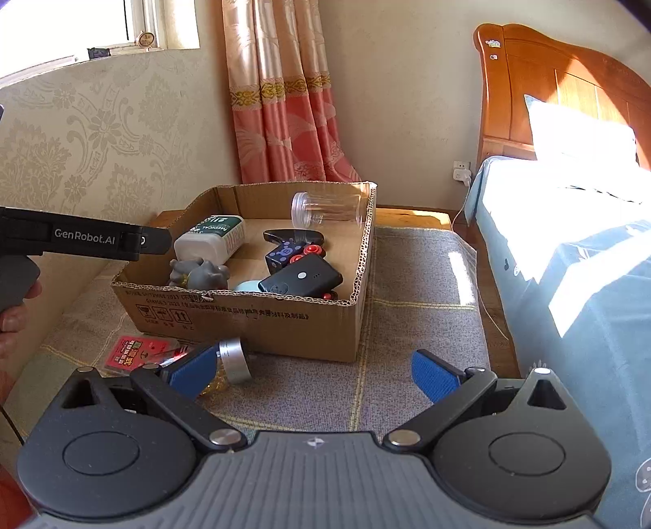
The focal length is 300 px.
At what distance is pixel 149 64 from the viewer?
0.447 metres

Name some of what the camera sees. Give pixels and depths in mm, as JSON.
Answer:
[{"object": "silver-capped bottle", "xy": [233, 360], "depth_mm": 235}]

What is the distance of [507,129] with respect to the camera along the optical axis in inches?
37.55

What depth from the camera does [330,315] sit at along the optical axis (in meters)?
0.225

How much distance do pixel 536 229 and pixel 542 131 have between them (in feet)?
1.958

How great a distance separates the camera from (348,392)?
0.244 metres

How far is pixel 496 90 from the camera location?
0.880m

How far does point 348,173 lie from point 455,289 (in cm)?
103.0

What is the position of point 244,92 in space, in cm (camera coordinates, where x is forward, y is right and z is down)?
(74.2, -20.3, -54.2)

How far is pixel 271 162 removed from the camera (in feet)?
2.954

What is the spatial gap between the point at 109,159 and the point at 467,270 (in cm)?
60.3

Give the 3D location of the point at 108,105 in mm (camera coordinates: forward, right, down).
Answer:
(382, -370, -312)

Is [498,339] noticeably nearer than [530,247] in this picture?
No

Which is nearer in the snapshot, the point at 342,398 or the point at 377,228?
the point at 342,398

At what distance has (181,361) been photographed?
0.103 meters

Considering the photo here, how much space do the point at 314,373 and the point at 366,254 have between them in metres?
0.115

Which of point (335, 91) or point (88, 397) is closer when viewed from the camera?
point (88, 397)

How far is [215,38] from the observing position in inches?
25.08
